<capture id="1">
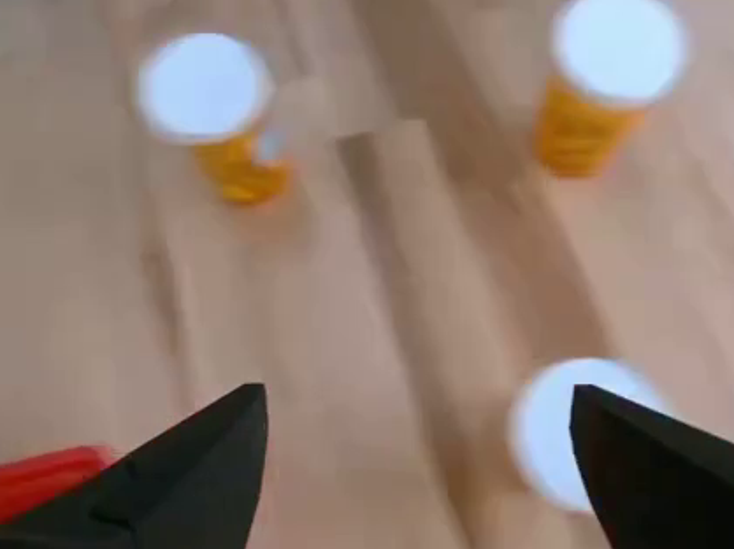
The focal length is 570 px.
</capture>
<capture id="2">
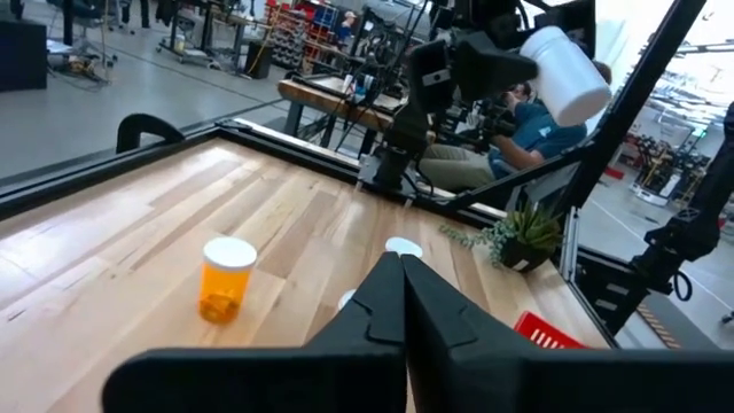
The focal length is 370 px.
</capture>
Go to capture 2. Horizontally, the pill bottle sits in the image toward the left.
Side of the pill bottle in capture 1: left.
